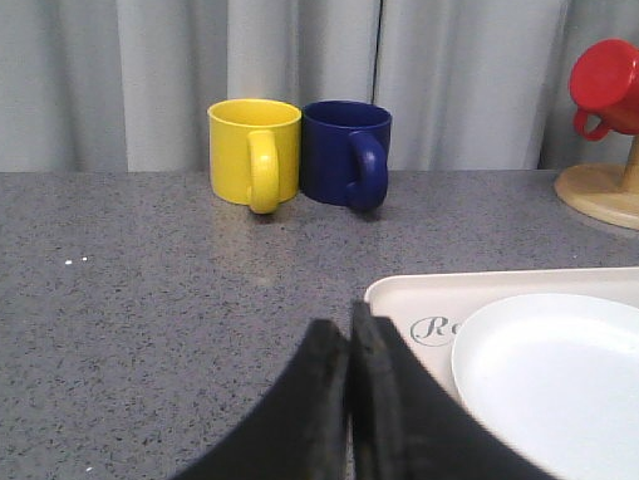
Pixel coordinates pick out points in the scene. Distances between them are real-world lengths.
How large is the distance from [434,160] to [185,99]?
0.283 metres

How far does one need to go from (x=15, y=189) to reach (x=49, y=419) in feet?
1.086

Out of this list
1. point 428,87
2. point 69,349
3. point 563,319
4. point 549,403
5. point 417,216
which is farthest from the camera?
point 428,87

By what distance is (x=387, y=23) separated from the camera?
60.5cm

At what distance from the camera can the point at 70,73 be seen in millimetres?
634

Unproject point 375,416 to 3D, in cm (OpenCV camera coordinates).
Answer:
(0.8, 2.6, 9.0)

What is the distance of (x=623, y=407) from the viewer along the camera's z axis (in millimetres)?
364

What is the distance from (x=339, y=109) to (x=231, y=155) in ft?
0.440

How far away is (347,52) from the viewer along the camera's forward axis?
0.618 meters

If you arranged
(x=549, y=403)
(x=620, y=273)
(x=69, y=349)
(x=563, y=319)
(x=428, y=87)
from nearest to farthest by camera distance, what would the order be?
(x=549, y=403)
(x=69, y=349)
(x=563, y=319)
(x=620, y=273)
(x=428, y=87)

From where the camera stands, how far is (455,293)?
18.38 inches

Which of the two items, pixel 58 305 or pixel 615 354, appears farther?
pixel 58 305

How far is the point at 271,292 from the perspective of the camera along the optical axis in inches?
18.28

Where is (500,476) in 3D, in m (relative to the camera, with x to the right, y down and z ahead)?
(0.019, 0.025, 0.066)

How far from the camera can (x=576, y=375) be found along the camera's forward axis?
0.389 meters

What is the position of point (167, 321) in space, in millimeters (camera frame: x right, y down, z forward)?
(-103, 55, 429)

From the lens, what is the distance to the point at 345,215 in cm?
58.2

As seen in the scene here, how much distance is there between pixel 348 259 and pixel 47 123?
34.8cm

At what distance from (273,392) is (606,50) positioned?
54.3 cm

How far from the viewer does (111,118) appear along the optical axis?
2.154ft

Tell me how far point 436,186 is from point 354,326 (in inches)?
21.85

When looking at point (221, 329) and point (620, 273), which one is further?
point (620, 273)
